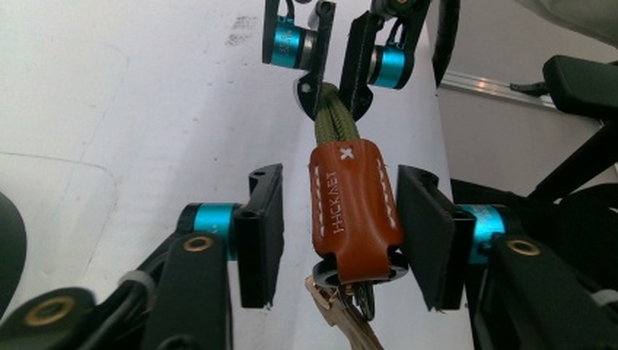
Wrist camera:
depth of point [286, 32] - 0.112 meters
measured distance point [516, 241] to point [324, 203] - 0.046 meters
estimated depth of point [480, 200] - 0.419 meters
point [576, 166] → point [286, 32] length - 0.553 meters
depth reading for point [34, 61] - 0.284 meters
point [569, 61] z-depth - 0.378 meters
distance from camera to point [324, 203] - 0.089 meters
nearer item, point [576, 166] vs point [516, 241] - point [516, 241]
